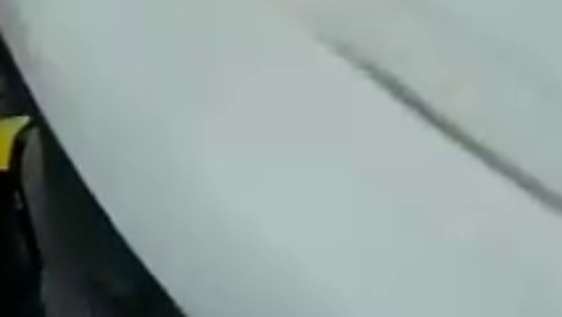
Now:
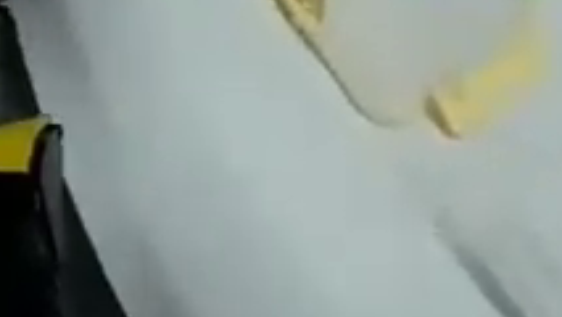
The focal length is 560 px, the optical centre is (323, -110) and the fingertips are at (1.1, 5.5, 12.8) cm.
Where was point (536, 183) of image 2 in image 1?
out of view
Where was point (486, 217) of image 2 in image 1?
[368, 25]
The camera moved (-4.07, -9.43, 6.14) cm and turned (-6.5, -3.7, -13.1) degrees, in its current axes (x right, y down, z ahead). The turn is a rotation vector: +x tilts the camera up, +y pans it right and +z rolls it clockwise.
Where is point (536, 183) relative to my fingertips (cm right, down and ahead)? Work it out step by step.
In image 1: out of view, so can't triangulate
Depth ~ 20.1 cm
Right of the camera ~ 9.1 cm
Down from the camera ~ 12.4 cm
From the fingertips = (right, down, depth) - fingertips = (9.1, 12.4, 20.1) - (1.1, 5.5, 12.8) = (8.0, 6.9, 7.3) cm
Would the fingertips close on that exact spot? no
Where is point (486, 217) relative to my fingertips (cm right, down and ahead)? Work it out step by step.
In image 1: (368, 25)
Lens distortion: too large to triangulate
Depth ~ 19.2 cm
Right of the camera ~ 6.6 cm
Down from the camera ~ 13.3 cm
From the fingertips = (right, down, depth) - fingertips = (6.6, 13.3, 19.2) - (1.1, 5.5, 12.8) = (5.5, 7.8, 6.4) cm
Would the fingertips close on that exact spot? no
